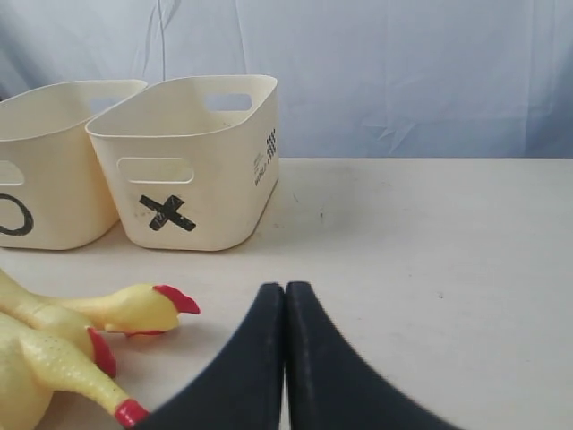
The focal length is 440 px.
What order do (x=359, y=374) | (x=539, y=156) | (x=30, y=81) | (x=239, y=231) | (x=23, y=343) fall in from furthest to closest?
(x=30, y=81), (x=539, y=156), (x=239, y=231), (x=23, y=343), (x=359, y=374)

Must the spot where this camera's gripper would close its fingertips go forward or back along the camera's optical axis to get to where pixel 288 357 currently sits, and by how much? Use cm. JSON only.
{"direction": "back", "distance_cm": 2.5}

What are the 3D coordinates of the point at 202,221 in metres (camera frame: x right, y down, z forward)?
(-0.085, 0.027, 0.457)

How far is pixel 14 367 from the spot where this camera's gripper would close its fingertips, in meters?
0.239

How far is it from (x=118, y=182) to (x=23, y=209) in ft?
0.389

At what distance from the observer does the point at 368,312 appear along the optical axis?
0.389 meters

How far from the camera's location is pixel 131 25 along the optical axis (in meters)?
0.792

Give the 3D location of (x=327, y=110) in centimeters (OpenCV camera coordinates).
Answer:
(7.6, -15.2, 78.7)

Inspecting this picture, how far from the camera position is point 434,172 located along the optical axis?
613 millimetres

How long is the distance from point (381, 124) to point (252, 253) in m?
0.408

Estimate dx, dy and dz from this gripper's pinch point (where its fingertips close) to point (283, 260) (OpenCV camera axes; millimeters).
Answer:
(-1, 36, 345)

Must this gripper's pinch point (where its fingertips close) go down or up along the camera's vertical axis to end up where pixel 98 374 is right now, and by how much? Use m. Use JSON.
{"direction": "down", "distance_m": 0.080}

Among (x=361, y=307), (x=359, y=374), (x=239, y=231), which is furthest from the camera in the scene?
(x=239, y=231)

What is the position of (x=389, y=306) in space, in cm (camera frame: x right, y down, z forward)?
(9.3, 9.9, 39.3)

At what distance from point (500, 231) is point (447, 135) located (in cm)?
32.2

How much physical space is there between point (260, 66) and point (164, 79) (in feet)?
0.619

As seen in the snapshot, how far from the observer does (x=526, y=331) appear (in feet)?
1.175

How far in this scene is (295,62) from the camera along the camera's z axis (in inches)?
29.80

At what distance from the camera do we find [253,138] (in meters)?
0.473

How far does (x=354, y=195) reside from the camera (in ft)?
1.890

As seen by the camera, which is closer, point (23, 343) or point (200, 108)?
point (23, 343)

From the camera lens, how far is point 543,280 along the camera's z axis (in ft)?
1.334

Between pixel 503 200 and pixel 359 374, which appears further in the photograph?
pixel 503 200

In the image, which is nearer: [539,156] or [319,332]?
[319,332]

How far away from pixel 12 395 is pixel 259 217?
307 mm

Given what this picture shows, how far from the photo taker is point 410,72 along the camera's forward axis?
727mm
